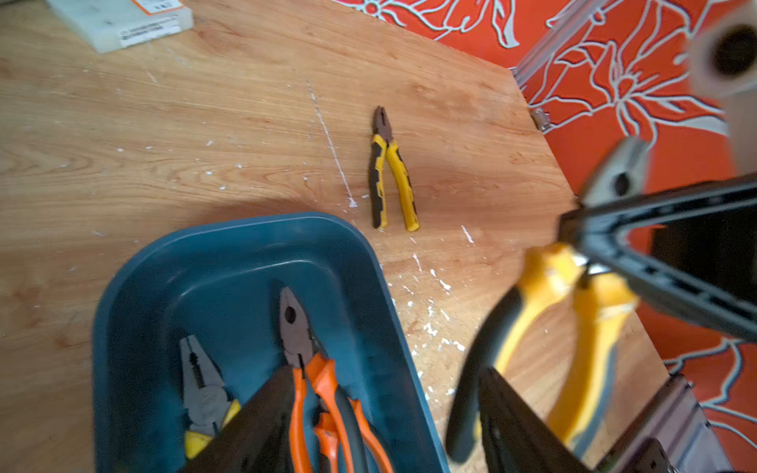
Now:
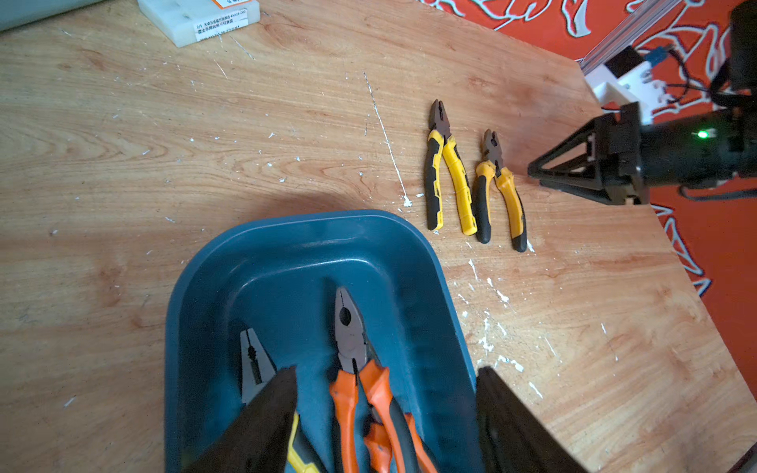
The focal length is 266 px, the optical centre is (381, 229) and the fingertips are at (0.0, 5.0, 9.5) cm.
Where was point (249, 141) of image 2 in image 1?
[185, 150]
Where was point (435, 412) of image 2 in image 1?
[381, 395]
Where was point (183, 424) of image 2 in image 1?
[116, 438]
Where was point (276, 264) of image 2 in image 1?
[217, 270]
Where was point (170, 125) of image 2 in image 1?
[93, 135]
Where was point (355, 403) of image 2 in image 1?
[303, 396]
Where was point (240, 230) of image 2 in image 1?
[173, 237]
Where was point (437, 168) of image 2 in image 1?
[380, 170]
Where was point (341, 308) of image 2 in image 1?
[286, 307]
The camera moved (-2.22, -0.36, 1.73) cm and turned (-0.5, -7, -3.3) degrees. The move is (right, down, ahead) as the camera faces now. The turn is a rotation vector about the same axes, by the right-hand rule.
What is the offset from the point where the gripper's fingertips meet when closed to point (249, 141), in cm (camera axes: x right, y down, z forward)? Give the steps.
Same point in image 1: (185, 150)
Lens distortion: small
Without the rotation = (185, 150) rotated by (0.5, 7, 3.3) degrees = (235, 144)
Parallax in x = 235 - 249 = -14 px
Pixels from centre = 235 - 381 = -146 px
Depth = (focal length * move right - pixels from centre * move ahead) / parallax = (266 * (-2.22) - (-146) * 1.73) / (-14) = (-590.52 - (-252.58)) / (-14) = -337.94 / (-14) = 24.1 cm
Right of the camera ~ -12.0 cm
Down from the camera ~ -7.5 cm
From the fingertips = (right, down, depth) - fingertips = (-12.0, -7.5, 24.1) - (0.0, 5.0, 9.5) = (-12.0, -12.5, 14.6) cm
Between the fingers? no
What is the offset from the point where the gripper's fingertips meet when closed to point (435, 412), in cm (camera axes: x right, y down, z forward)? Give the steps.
Same point in image 1: (381, 395)
Lens distortion: small
Without the rotation = (381, 395) rotated by (0.5, 7, 3.3) degrees = (404, 393)
Parallax in x = 404 - 435 = -31 px
Pixels from centre = 404 - 381 = 23 px
Depth = (focal length * move right - pixels from centre * move ahead) / parallax = (266 * (-2.22) - 23 * 1.73) / (-31) = (-590.52 - 39.79) / (-31) = -630.31 / (-31) = 20.3 cm
Right of the camera ~ 4.2 cm
Down from the camera ~ 13.1 cm
From the fingertips = (right, down, depth) - fingertips = (4.2, 13.1, 20.3) - (0.0, 5.0, 9.5) = (4.2, 8.1, 10.8) cm
Between the fingers? no
